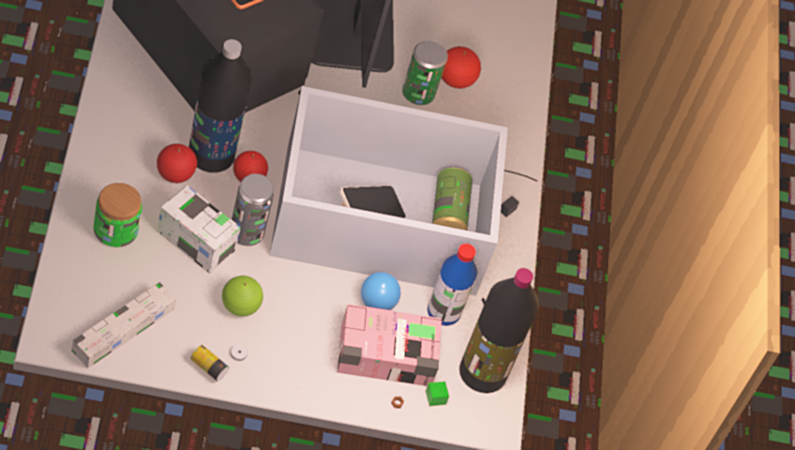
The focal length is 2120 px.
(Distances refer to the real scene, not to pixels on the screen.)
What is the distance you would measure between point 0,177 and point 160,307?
101.0 centimetres

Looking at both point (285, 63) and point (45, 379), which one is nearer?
point (285, 63)

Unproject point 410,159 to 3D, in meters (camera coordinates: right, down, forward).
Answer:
(0.023, -0.121, 3.932)

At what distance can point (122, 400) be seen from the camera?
4271 mm

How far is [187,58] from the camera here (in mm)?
3880

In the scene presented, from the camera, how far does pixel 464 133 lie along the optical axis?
12.643ft

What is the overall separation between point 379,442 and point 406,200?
639mm

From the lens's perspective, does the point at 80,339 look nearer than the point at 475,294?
Yes

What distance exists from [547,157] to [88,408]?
1242 millimetres

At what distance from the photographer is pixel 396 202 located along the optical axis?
12.767 feet

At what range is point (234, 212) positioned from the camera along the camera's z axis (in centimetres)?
374.4

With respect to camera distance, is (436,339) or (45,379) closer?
(436,339)

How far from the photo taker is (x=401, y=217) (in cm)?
388.0

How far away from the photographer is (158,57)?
3975 mm

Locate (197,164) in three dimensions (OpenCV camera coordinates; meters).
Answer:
(-0.365, -0.110, 3.869)

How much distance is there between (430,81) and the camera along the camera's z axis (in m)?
3.996

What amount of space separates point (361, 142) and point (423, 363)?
478 millimetres
